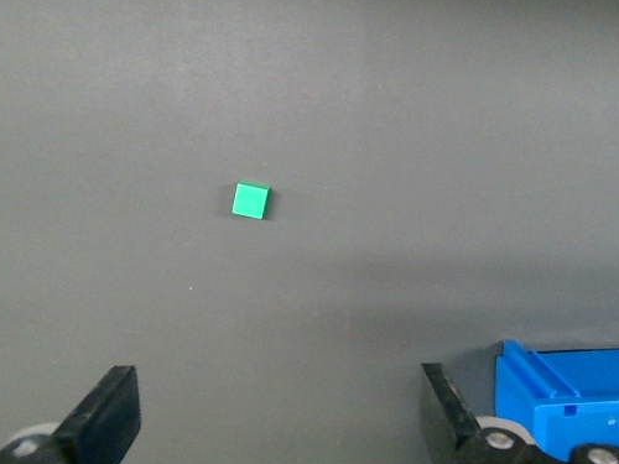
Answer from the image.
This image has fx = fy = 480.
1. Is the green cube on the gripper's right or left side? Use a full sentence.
The side of the gripper that the green cube is on is the left.
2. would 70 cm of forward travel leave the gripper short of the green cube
No.
